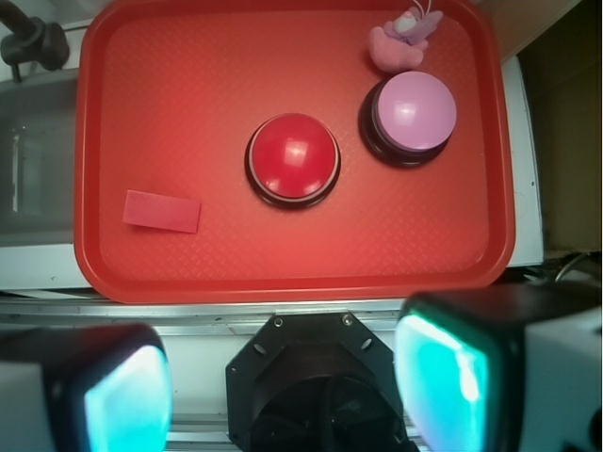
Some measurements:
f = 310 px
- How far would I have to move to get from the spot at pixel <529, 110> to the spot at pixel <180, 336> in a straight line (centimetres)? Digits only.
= 41.9
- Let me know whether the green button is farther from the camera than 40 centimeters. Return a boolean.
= not in this picture
